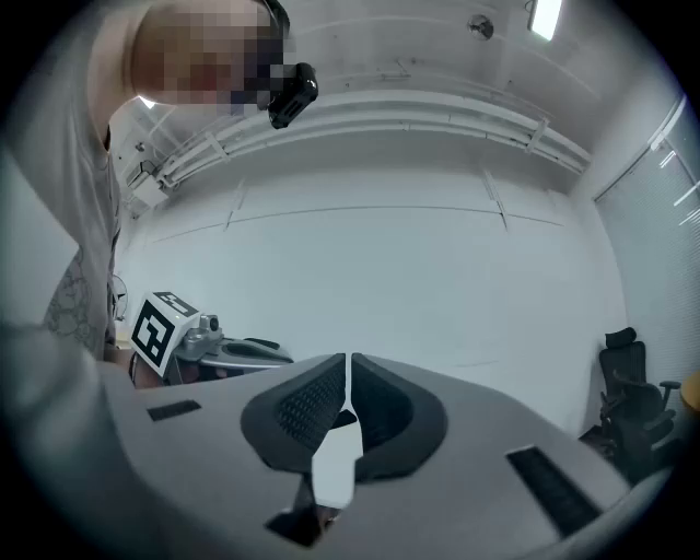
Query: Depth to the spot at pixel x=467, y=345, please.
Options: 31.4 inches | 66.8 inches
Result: 31.4 inches
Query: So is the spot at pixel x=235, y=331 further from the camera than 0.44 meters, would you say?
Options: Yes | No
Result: Yes
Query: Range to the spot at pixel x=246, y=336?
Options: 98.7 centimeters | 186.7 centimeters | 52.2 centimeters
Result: 98.7 centimeters
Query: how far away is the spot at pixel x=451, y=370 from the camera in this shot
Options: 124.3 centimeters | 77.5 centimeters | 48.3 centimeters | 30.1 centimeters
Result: 77.5 centimeters
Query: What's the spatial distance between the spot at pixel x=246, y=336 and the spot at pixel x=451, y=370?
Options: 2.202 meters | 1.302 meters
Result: 1.302 meters
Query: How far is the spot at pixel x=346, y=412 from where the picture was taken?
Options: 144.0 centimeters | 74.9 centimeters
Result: 74.9 centimeters
